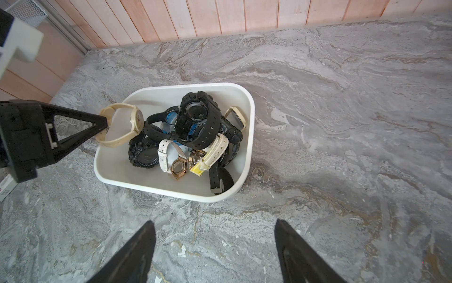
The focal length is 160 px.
How far should the hand move laterally to line up with the watch at column 219, row 146? -> right 1 mm
How far to go forward till I'm level with the watch at column 219, row 146? -> roughly 110 mm
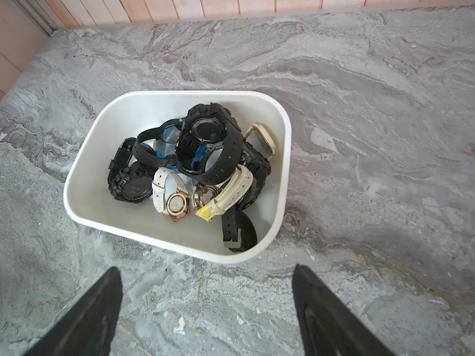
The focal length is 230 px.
How far should the hand move laterally to line up with the white storage box at column 138, row 110? -> left 104 mm
How far to go forward till I'm level with the white storage box at column 138, row 110? -> roughly 250 mm
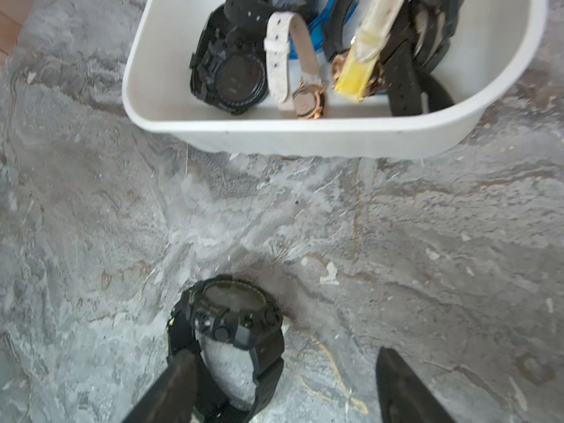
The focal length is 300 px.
How far should the hand move laterally to line up with the chunky black watch at column 224, row 308? -> left 37 mm
How far to go forward till I'm level with the chunky black watch at column 224, row 308? -> roughly 59 mm
